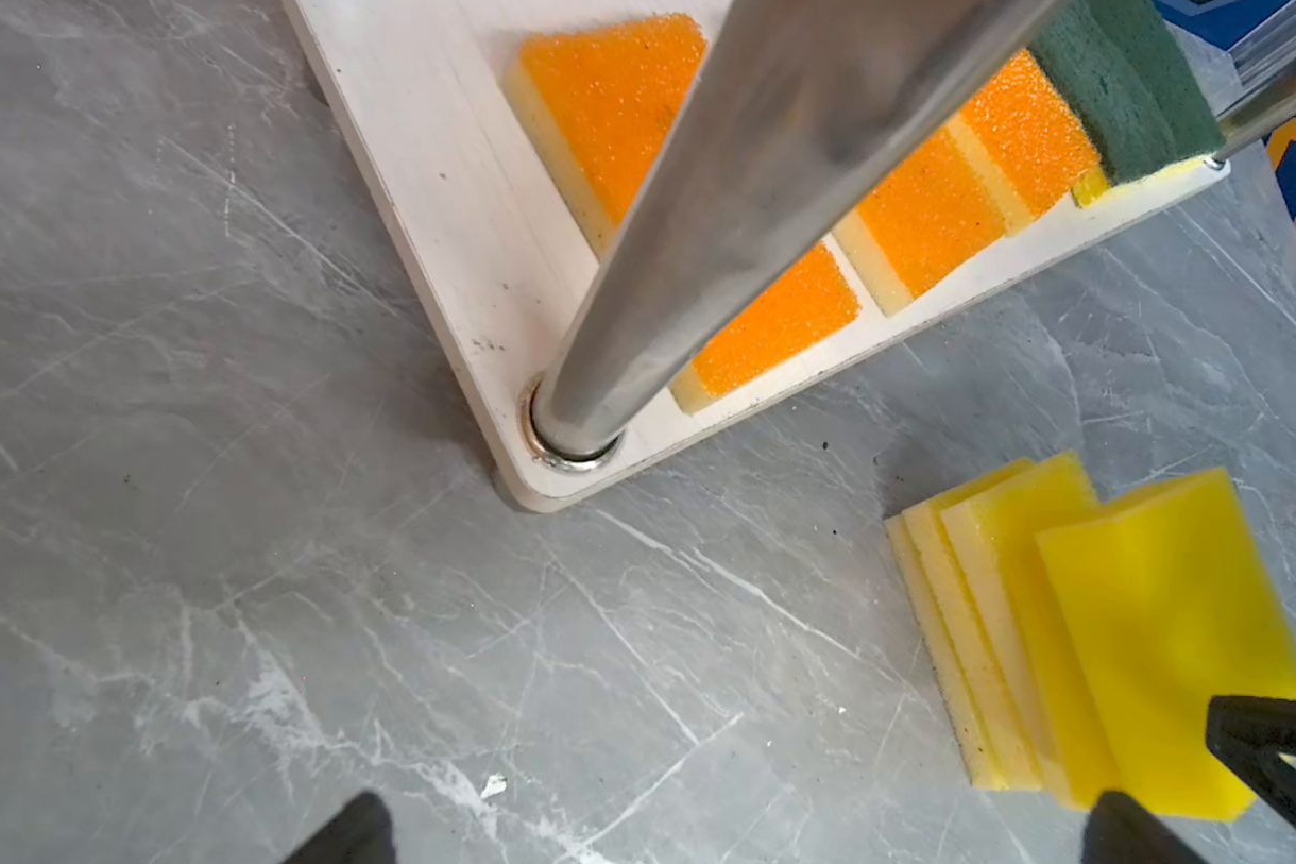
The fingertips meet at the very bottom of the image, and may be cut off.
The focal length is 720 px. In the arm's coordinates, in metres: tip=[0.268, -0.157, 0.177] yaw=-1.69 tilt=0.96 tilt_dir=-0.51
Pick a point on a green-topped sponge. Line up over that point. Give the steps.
Green-topped sponge: at (1111, 57)
Where the gripper would land: (498, 781)
Offset right in the image ≈ 0.256 m
Offset up in the image ≈ 0.327 m
Image right, in the arm's axes = (cos(yaw), sin(yaw)) = (cos(-1.69), sin(-1.69)) = (-0.119, -0.993)
Image up, in the arm's axes = (-sin(yaw), cos(yaw)) = (0.993, -0.119)
Move = offset right × image right + offset up × image up = 0.256 × (-0.119, -0.993) + 0.327 × (0.993, -0.119) = (0.294, -0.293) m
Target = tip + move = (0.268, -0.157) + (0.294, -0.293) = (0.562, -0.450) m
Length of the move = √(0.294² + (-0.293)²) = 0.415 m
Lined up already (within 0.02 m)? 0.415 ≥ 0.02, so no
